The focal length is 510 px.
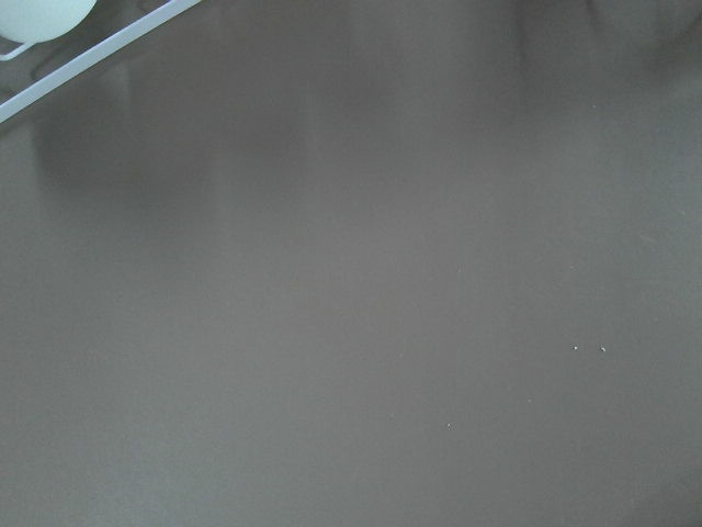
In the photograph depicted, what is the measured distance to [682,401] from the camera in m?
0.329

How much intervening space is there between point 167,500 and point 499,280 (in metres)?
0.265

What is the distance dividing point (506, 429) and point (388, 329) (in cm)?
10.0

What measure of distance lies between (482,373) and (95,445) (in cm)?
26.2

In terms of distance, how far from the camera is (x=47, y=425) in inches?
13.51

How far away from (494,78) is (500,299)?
0.143 metres

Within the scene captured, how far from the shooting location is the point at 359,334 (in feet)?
1.102

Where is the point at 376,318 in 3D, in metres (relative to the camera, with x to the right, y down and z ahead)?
(0.017, 0.034, 0.335)

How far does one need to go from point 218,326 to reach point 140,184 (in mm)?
107

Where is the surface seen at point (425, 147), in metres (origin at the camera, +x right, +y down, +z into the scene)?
(0.048, -0.078, 0.333)

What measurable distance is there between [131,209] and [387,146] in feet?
0.575

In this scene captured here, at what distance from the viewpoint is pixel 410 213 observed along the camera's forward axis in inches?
13.15

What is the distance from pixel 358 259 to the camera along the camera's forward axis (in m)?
0.335

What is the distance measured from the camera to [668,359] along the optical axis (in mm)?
330

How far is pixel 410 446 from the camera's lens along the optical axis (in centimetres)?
33.5

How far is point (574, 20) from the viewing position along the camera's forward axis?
0.329 meters

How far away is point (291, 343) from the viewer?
0.337 m

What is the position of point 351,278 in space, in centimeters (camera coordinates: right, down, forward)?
(0.0, 0.8, 33.6)
